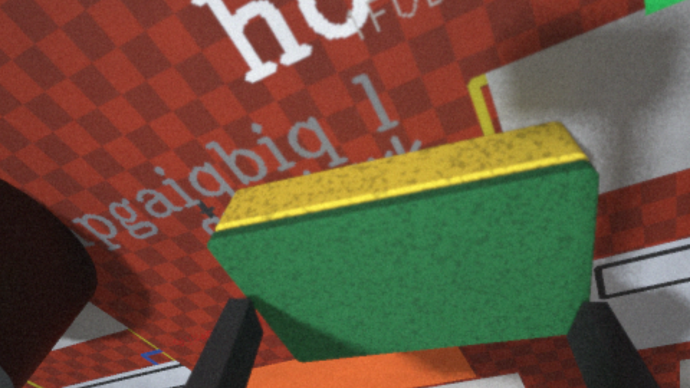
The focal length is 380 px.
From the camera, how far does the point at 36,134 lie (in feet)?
0.449

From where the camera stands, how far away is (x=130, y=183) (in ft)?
0.478

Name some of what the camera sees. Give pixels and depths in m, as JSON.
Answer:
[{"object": "sponge", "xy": [420, 247], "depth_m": 0.110}]

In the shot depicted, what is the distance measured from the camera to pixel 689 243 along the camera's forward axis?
5.20 inches

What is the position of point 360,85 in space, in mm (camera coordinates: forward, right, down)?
(111, 5, -32)

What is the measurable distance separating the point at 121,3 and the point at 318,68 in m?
0.054

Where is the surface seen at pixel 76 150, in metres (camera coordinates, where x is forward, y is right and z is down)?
(0.139, -0.091, -0.015)

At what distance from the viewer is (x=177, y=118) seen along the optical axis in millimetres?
126

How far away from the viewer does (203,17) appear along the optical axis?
10.5 cm

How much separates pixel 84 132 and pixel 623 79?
0.169 metres

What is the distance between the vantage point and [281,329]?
0.476 ft

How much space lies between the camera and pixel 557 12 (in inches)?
3.61

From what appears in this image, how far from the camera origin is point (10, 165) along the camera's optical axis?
0.483 ft
